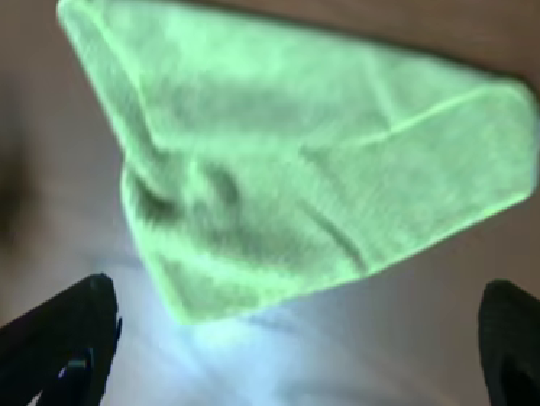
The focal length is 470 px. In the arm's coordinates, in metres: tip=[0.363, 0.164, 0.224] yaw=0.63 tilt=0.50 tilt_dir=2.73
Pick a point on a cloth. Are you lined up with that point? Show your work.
Cloth: pixel (325, 147)
Where the gripper would land: (386, 193)
Error right in the image ≈ -0.042 m
Error up in the image ≈ 0.031 m
Image right, in the arm's axes = (cos(yaw), sin(yaw)) = (cos(0.63), sin(0.63)) = (0.808, 0.589)
Image up, in the arm's axes = (-sin(yaw), cos(yaw)) = (-0.589, 0.808)
Move = error right × image right + error up × image up = -0.042 × (0.808, 0.589) + 0.031 × (-0.589, 0.808) = (-0.052, 0.000) m
Goal = tip + move = (0.363, 0.164) + (-0.052, 0.000) = (0.311, 0.164) m
Distance to move = √((-0.052)² + 0.000²) = 0.052 m
Lined up (within 0.02 m)? 0.052 ≥ 0.02, so no
